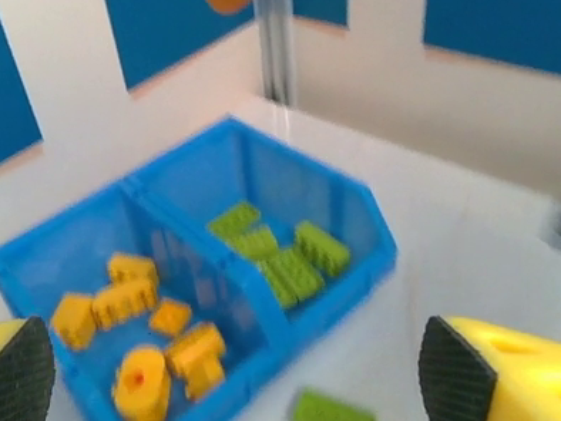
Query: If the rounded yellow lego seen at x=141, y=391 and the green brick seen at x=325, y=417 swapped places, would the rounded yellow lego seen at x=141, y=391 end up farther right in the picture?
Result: Yes
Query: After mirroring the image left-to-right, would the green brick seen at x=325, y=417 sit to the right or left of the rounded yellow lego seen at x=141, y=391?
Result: Left
